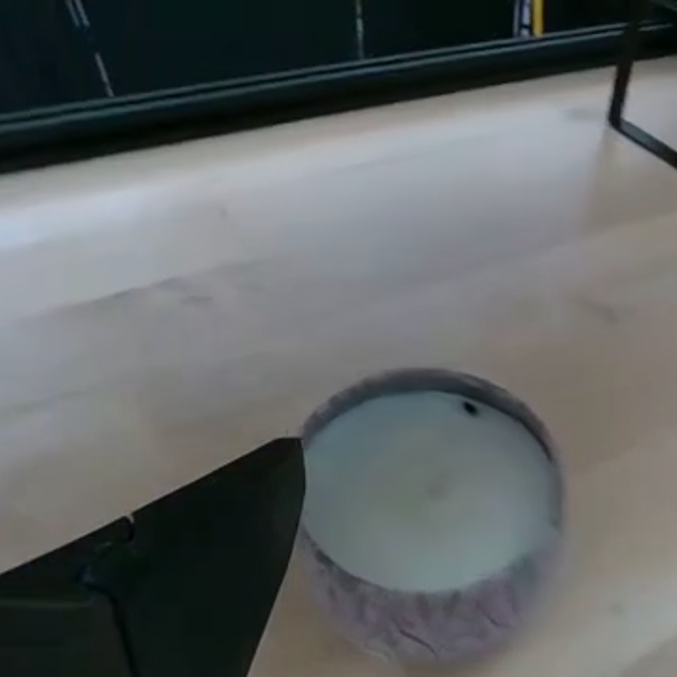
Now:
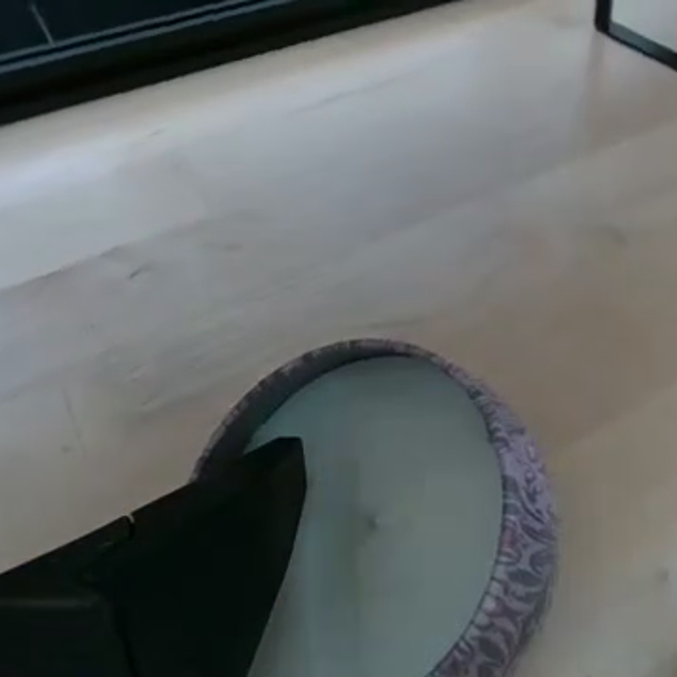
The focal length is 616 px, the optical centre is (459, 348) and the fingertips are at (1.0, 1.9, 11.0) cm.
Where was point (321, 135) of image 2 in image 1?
[354, 196]
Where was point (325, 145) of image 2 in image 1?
[356, 205]
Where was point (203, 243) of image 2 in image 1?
[247, 281]
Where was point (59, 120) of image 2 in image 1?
[122, 162]
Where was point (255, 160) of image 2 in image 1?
[295, 212]
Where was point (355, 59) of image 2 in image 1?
[389, 131]
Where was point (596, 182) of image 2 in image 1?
[594, 261]
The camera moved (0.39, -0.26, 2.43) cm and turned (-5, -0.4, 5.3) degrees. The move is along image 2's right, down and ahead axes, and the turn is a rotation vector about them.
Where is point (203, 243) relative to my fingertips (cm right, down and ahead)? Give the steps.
Match in image 1: (247, 281)
Lens distortion: small
Corrected for the turn = (247, 281) rotated by (5, 0.4, -5.3) degrees = (241, 246)
Disparity in x = 241 - 203 = 38 px
Pixels from centre = 241 - 459 = -218 px
Depth = (focal length × move right - pixels from centre × move ahead) / disparity = (616 × 0.39 - (-218) × 2.43) / 38 = (240.24 - (-529.74)) / 38 = 769.98 / 38 = 20.3 cm
Right of the camera = (x - centre x) × depth / focal length = (203 - 459) × 20.3 / 616 = -8.4 cm
Down from the camera = (y - centre y) × depth / focal length = (243 - 348) × 20.3 / 616 = -3.5 cm
From the fingertips = (right, down, depth) - fingertips = (-8.4, -3.5, 20.3) - (1.0, 1.9, 11.0) = (-9.4, -5.4, 9.3) cm
Between the fingers? no
